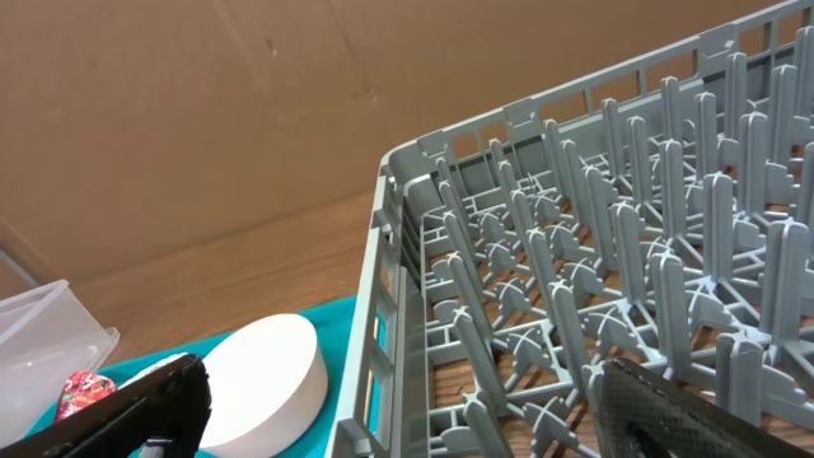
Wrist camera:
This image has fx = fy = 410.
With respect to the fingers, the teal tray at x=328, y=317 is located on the left.
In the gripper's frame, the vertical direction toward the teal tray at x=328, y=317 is down.
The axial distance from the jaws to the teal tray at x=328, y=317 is 0.26 metres.
